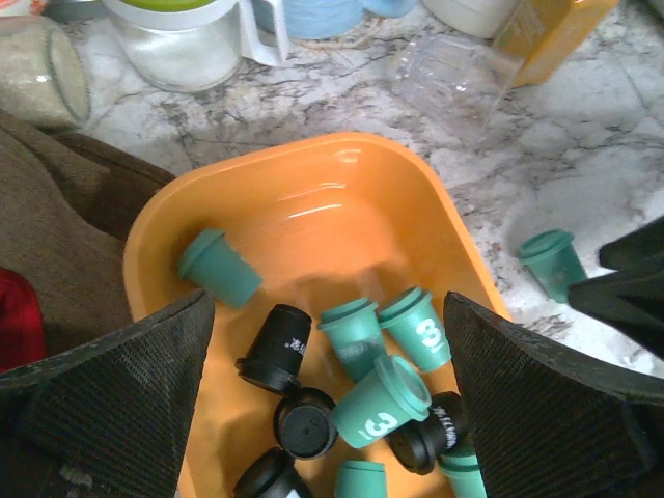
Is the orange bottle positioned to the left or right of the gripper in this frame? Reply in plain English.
The orange bottle lies to the gripper's right.

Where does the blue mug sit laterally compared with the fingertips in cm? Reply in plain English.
The side-to-side move that centers the gripper on the blue mug is 0.7 centimetres left.

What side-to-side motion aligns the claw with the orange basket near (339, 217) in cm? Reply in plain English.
Measured left/right from the fingertips, the orange basket sits 1.2 centimetres right.

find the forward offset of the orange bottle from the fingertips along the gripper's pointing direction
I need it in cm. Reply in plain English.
The orange bottle lies ahead of the gripper tips, along the gripper axis, by 21.4 centimetres.

